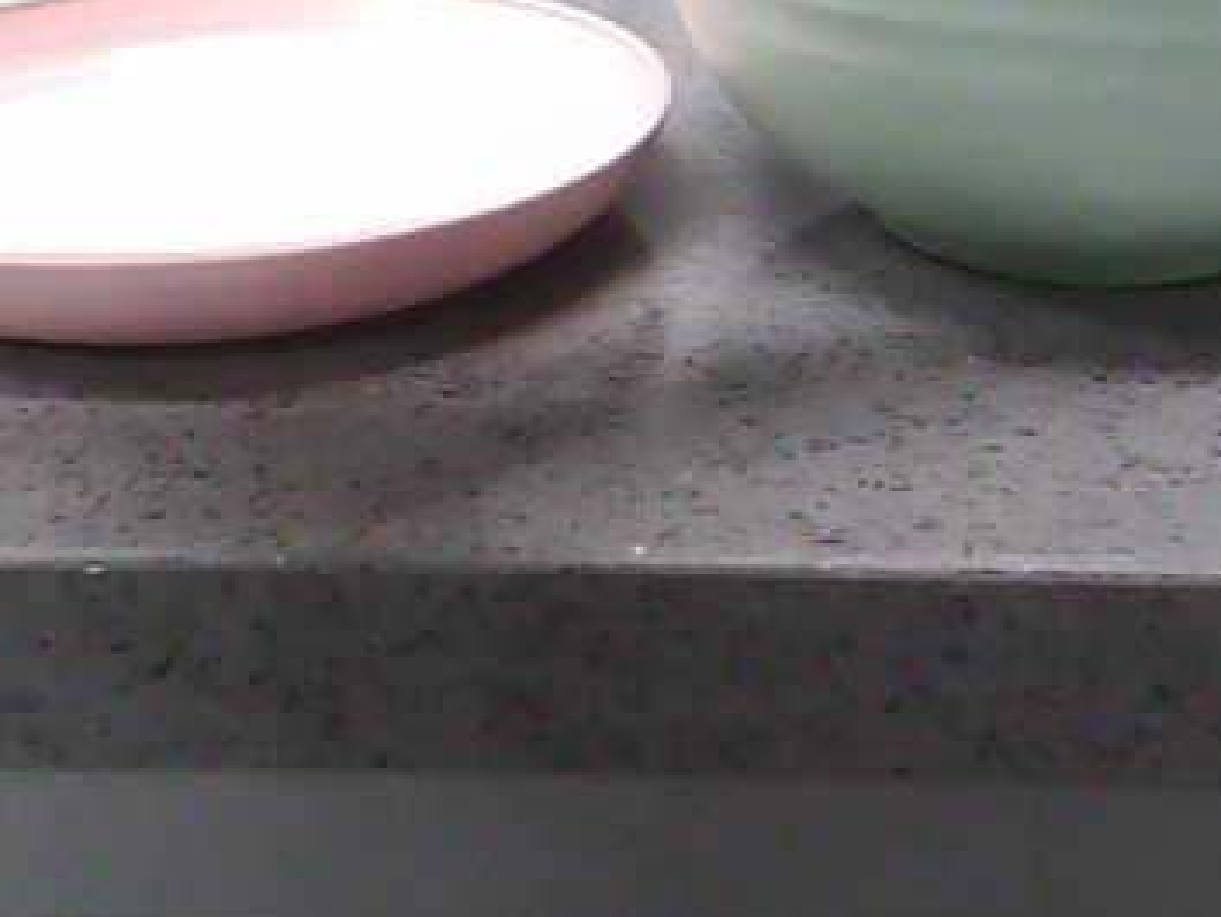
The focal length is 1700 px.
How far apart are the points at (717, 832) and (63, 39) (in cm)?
27.2
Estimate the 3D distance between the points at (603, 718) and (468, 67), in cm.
22.9
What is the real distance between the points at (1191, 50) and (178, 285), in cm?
16.9
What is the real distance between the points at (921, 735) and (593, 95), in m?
0.20
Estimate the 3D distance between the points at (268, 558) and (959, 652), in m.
0.10
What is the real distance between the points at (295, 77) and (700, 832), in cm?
24.3
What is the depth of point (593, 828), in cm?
29.4
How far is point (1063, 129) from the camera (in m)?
0.28
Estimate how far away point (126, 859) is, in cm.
29.9
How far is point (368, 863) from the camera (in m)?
0.30
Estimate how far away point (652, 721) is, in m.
0.26
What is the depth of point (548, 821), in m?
0.29
